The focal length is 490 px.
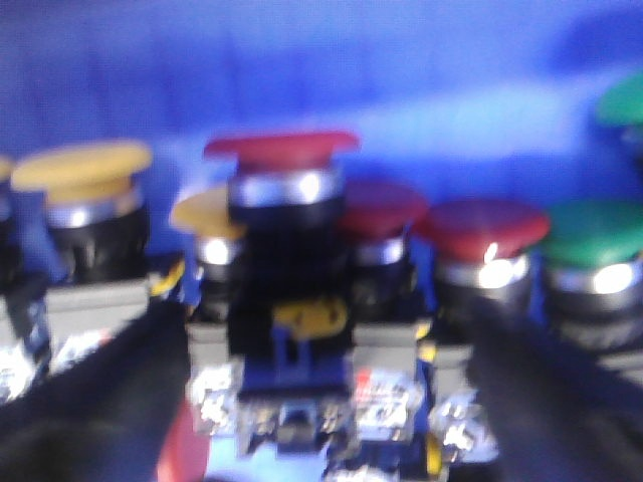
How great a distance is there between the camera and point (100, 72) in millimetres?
163

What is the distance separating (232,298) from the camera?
0.376 ft

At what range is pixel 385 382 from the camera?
0.499ft

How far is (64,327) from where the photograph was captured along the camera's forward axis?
149 mm

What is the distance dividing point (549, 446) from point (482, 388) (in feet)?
0.08

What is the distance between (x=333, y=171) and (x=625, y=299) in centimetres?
9.3

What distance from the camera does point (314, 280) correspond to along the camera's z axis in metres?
0.11

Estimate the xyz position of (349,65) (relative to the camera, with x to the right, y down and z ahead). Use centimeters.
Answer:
(0.9, -4.9, 16.0)

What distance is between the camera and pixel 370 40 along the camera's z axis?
0.16 meters

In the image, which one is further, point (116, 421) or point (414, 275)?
point (414, 275)

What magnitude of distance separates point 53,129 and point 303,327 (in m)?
0.12

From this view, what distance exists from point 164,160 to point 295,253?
0.244 feet

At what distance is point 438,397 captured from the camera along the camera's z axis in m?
0.15

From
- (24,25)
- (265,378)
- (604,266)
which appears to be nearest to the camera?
(265,378)

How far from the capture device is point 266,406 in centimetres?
11.2

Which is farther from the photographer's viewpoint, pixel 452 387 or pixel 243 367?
pixel 452 387

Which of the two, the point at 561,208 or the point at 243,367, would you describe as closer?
the point at 243,367

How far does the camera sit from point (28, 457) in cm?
6.3

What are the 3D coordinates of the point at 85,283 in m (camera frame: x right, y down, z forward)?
(-0.070, 0.019, 0.147)

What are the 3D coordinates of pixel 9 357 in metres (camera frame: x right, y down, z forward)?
(-0.096, 0.043, 0.152)

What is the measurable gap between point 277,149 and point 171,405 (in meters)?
0.06

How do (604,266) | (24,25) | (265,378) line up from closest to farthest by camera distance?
(265,378) → (604,266) → (24,25)

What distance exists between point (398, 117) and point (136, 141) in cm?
8.7
